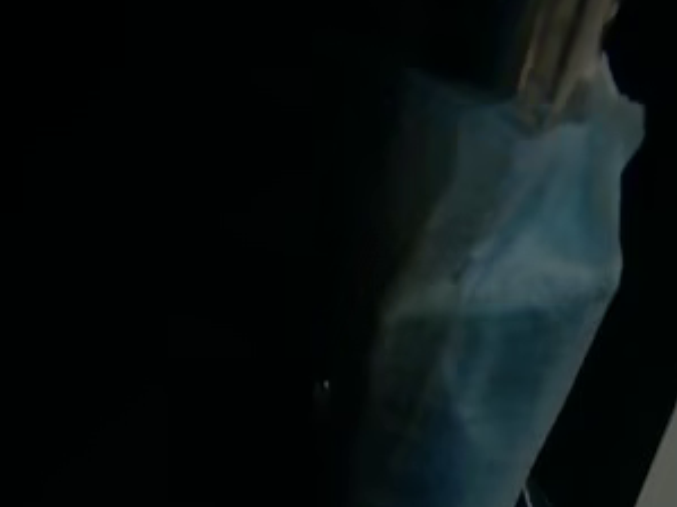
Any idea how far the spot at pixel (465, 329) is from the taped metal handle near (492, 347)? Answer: roughly 0.002 m
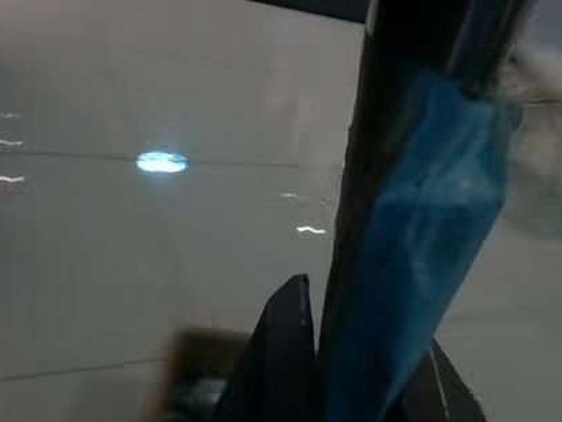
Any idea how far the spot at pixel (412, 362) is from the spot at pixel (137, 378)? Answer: roughly 0.802 m
